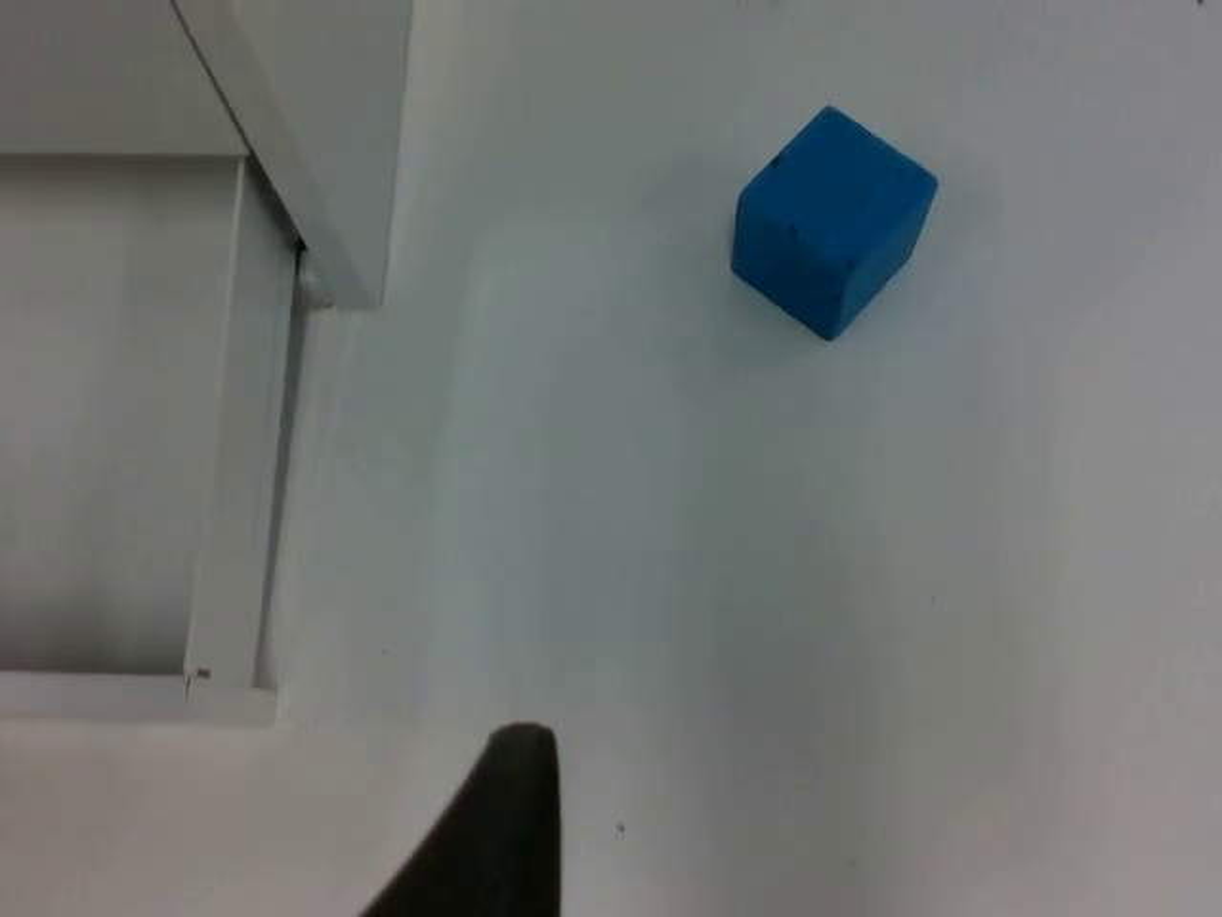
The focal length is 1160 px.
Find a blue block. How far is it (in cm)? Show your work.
Position in the image: (835, 218)
Edge pixels: (769, 300), (886, 142)
Span in the image = √((886 − 769)² + (300 − 142)²) = 197 px
Physical span ≈ 6.9 cm
Distance from the camera = focal length × physical span / span in the image = 1160 × 6.9 / 197 = 40.6 cm
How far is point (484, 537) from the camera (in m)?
0.42
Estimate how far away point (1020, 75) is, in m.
0.48
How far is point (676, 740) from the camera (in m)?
0.39
